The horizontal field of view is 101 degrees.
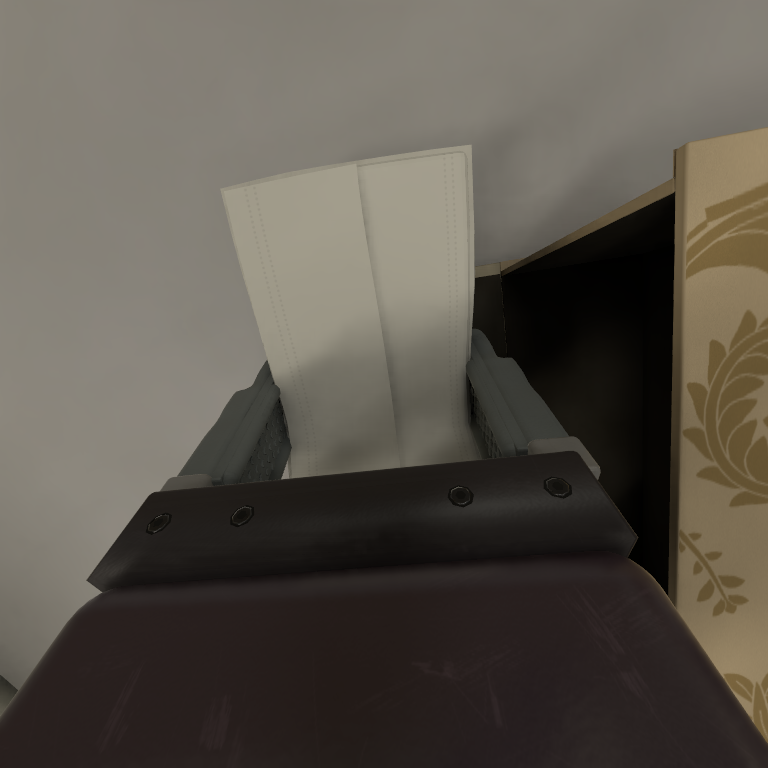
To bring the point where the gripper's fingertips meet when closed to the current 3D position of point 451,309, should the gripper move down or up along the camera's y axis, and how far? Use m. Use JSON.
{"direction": "up", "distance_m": 0.020}

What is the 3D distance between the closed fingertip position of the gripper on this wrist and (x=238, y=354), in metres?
0.106

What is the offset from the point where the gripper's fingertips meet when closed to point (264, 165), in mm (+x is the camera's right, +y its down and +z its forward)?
(-66, -119, 29)

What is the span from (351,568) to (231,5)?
272 mm

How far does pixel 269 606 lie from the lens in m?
0.047

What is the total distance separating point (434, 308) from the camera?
11.7 centimetres

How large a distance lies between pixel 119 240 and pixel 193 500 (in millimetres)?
213

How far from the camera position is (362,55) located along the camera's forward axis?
16.9 centimetres

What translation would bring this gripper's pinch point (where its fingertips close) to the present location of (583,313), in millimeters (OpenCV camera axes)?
(120, -33, 29)

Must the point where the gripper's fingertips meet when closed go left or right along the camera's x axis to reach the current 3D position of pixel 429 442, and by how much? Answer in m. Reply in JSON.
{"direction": "right", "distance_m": 0.022}

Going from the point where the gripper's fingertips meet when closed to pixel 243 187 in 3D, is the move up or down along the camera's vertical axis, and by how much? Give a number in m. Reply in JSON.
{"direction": "up", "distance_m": 0.063}

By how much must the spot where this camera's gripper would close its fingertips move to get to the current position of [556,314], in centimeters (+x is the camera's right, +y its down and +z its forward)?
(10.4, -3.3, 3.1)

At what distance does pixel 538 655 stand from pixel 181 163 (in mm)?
260

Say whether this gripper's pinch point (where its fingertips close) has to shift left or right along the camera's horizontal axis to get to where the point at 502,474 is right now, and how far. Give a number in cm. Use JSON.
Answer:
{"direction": "right", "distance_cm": 2.7}

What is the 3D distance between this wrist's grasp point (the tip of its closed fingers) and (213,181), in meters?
0.152

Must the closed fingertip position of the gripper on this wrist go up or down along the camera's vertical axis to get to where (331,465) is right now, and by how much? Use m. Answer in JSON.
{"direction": "down", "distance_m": 0.043}

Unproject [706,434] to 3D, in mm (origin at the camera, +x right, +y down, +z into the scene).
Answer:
(72, 11, 70)

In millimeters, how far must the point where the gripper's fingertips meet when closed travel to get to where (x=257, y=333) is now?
95

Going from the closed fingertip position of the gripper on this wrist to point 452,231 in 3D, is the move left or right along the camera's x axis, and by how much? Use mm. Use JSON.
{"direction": "right", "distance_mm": 28}

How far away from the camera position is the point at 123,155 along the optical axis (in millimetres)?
187
